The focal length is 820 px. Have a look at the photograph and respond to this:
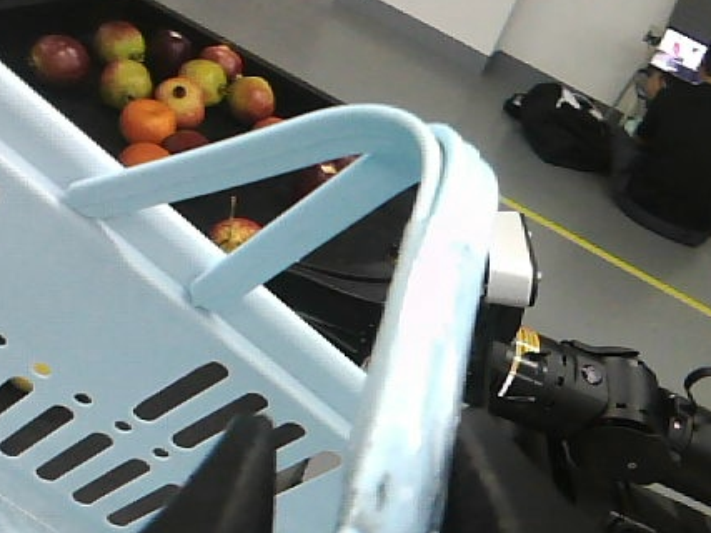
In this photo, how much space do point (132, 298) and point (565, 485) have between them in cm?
38.2

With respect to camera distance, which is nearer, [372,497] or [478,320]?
[372,497]

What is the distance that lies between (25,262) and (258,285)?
0.069 m

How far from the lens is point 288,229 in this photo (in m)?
0.205

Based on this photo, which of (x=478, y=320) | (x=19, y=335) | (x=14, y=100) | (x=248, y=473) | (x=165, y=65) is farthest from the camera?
(x=165, y=65)

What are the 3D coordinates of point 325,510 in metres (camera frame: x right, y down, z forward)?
(-0.010, 0.082, 0.277)

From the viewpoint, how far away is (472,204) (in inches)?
5.69

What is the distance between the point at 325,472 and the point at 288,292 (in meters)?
0.223

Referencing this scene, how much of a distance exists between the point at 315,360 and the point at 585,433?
29.4cm

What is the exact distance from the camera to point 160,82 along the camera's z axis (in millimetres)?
1286

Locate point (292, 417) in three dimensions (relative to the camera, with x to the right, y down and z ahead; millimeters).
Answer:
(-19, 46, 253)

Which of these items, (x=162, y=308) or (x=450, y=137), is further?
(x=162, y=308)

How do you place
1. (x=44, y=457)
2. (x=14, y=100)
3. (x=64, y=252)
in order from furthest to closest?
1. (x=44, y=457)
2. (x=64, y=252)
3. (x=14, y=100)

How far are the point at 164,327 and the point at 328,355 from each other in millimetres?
49

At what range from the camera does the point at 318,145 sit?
0.180 metres

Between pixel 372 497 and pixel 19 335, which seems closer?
pixel 372 497

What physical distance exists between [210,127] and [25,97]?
1.072 meters

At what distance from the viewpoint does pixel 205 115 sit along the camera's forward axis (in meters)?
1.256

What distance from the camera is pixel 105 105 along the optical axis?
1201 mm

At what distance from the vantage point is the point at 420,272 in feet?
0.423

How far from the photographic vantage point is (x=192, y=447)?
0.923 ft

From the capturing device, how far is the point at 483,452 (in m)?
0.103

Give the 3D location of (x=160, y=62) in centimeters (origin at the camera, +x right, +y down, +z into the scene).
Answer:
(-30.4, -31.8, 129.1)
